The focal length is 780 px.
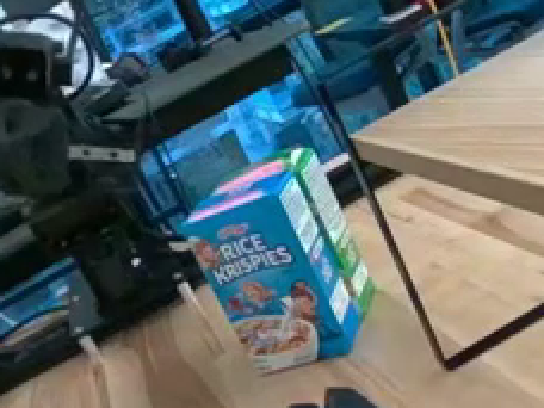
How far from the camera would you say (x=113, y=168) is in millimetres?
615

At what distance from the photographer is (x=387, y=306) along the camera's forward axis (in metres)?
0.546

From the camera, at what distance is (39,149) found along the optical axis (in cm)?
54.8

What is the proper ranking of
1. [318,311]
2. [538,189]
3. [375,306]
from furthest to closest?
[375,306]
[318,311]
[538,189]

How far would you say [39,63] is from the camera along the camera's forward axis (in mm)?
588

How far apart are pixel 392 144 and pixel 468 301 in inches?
7.52

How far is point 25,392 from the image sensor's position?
709 millimetres

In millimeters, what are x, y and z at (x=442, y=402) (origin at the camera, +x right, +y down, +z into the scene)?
(92, 108, 412)

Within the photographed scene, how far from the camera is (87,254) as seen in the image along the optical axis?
73.5 centimetres

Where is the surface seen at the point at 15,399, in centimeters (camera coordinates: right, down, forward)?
(-24.1, 18.3, 70.3)

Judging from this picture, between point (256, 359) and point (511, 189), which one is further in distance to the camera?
point (256, 359)

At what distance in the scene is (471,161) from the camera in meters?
0.285

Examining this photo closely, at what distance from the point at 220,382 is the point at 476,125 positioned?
0.995ft

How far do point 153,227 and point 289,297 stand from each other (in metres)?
0.319

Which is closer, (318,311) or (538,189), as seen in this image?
(538,189)

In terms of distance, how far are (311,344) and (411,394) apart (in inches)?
3.75

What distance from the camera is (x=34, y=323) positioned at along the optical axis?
85.5 centimetres

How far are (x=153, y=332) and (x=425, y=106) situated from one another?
0.397 m

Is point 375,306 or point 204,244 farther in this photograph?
point 375,306

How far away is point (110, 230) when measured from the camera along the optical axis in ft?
2.413

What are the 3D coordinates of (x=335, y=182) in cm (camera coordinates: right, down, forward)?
(6.7, -2.1, 83.7)

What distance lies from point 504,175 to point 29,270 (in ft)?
3.084

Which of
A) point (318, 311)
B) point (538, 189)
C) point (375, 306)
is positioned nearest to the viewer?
point (538, 189)
